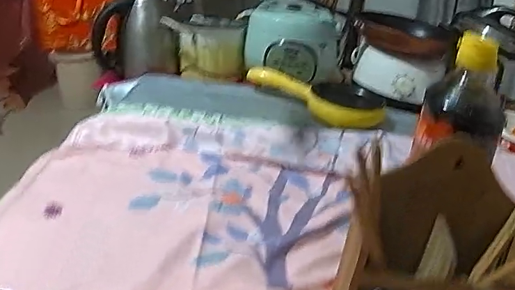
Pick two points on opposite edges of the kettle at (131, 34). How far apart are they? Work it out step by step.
Physical size ~ 19.4 cm
Edges: (91, 38), (171, 31)
Apparent size = sqrt((171 - 91)**2 + (38 - 31)**2) = 80 px
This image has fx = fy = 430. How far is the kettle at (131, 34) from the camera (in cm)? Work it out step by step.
Distance from the camera = focal length * physical size / apparent size = 430 * 19.4 / 80 = 104.3 cm
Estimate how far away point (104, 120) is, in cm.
71.0
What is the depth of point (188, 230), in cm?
48.7
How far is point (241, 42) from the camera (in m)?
0.948
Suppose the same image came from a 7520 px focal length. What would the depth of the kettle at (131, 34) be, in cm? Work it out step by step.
Distance from the camera = focal length * physical size / apparent size = 7520 * 19.4 / 80 = 1823.6 cm
